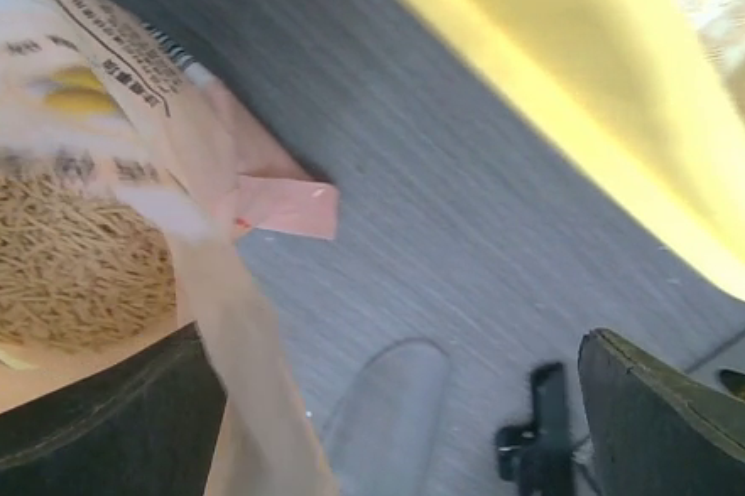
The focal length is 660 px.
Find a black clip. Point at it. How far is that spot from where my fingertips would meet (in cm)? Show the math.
Where the fingertips would meet: at (404, 335), depth: about 14.9 cm
Black clip: at (536, 449), depth: about 36.2 cm
Ahead = object depth - fingertip depth = 36.2 - 14.9 = 21.3 cm
Right of the fingertips: about 6.8 cm
Down from the fingertips: about 8.8 cm
Total distance = sqrt(ahead^2 + right^2 + down^2) = sqrt(21.3^2 + 6.8^2 + 8.8^2) = 24.0 cm
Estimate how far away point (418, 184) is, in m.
0.304
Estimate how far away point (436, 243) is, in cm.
31.7
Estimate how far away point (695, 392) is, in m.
0.101
